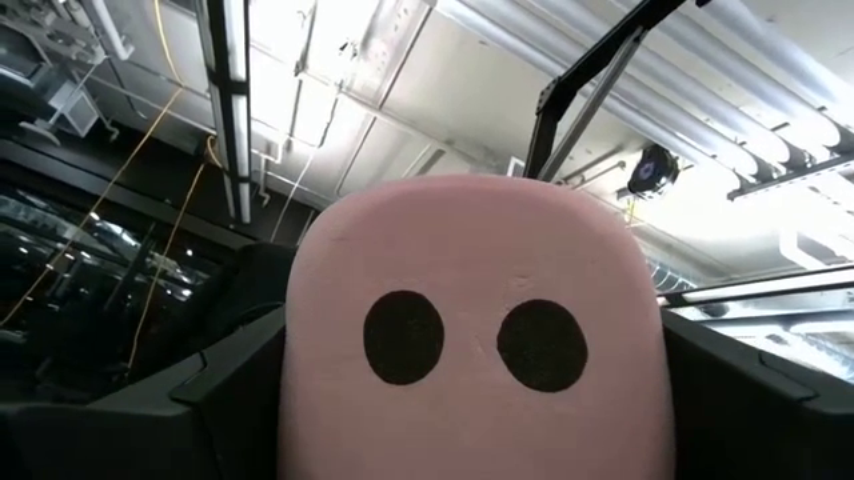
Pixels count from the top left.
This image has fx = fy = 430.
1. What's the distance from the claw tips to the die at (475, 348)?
~1.3 inches
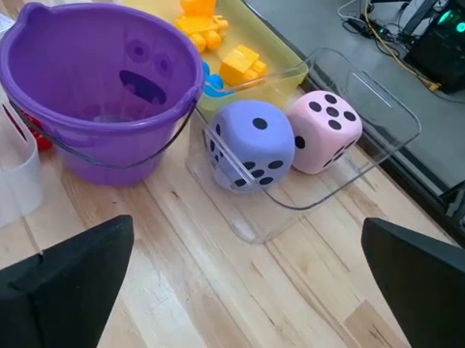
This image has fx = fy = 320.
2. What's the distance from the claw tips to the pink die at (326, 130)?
~11.5 inches
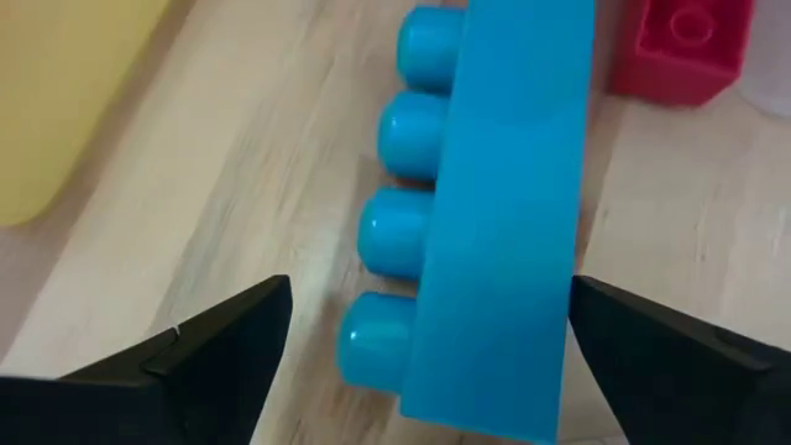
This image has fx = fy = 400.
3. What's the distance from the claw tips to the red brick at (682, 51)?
~4.3 inches
